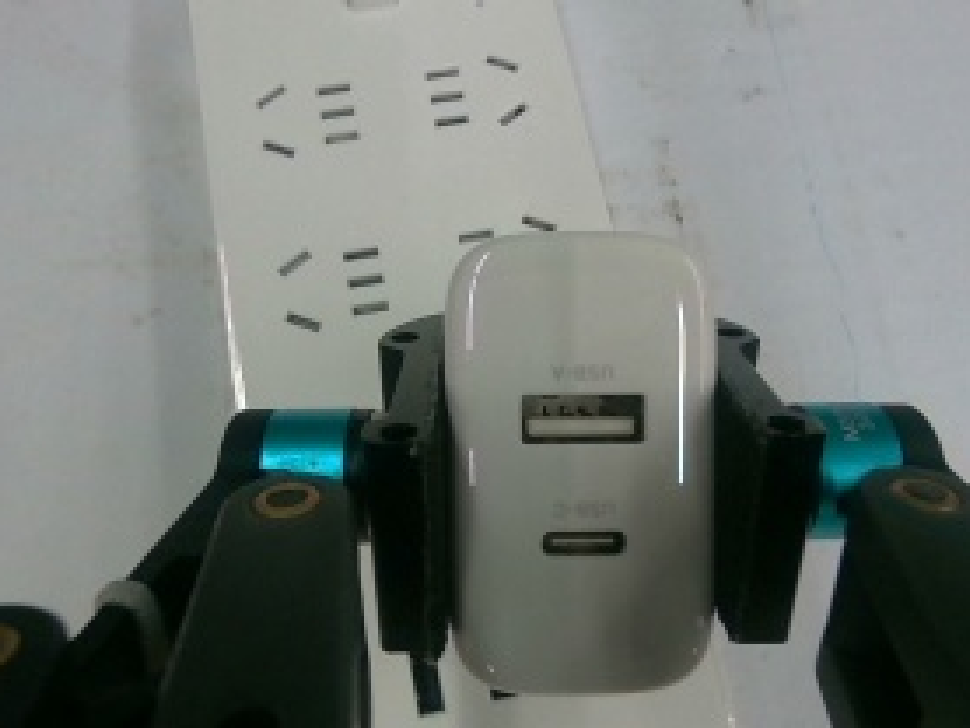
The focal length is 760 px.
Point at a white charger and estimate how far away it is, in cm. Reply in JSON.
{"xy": [579, 337], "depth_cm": 9.7}
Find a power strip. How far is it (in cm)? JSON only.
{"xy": [393, 131], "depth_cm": 17.1}
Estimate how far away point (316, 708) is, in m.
0.05
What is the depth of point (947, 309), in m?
0.20
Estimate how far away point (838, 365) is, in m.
0.20
